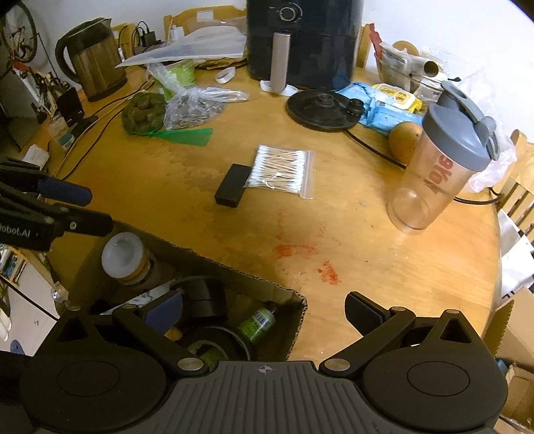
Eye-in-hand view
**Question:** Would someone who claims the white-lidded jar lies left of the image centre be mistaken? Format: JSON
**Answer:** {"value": "no"}

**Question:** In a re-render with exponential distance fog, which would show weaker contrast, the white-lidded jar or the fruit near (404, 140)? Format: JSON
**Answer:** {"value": "the fruit"}

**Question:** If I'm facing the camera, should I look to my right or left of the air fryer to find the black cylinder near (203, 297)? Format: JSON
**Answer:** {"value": "right"}

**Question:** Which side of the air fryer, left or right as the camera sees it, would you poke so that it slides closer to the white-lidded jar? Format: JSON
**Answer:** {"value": "right"}

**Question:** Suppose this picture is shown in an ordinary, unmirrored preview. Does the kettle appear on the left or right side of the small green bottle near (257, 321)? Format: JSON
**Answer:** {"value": "left"}

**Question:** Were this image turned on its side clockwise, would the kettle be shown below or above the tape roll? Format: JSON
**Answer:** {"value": "above"}

